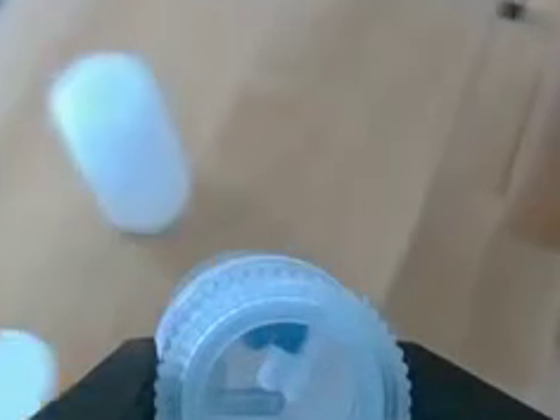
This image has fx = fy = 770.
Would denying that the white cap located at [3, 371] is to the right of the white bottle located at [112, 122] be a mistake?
no
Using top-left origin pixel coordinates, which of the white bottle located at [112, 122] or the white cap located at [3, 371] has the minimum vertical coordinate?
the white bottle
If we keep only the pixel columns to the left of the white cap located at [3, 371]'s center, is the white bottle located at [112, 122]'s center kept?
no
